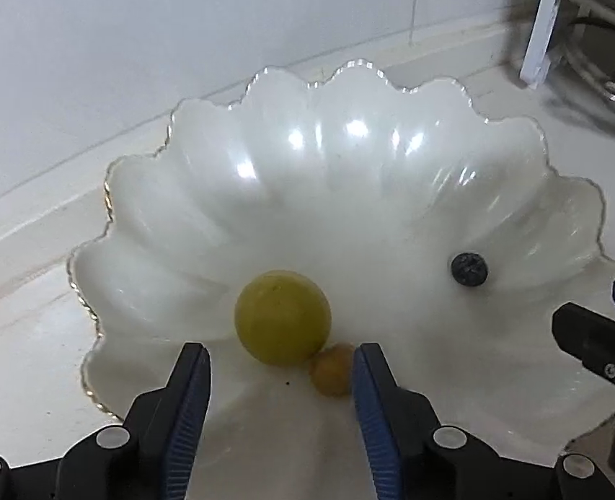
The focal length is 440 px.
Identify whichever of the surface at 210,348 and the surface at 218,429 lies farther from the camera. The more distant is the surface at 210,348.
Guess how far the surface at 397,242 is from the lens. Looks like 27.8 cm.
What's the range from the camera to the surface at 513,227? Approximately 25.7 cm.
Roughly how far is the surface at 471,128 from the surface at 513,171 in the actual scene? approx 4.1 cm
Work out how far the surface at 471,128 is from the camera's viewpoint. Roughly 27.5 cm.
Quick one: depth of the surface at 236,159? Its depth is about 28.1 cm.
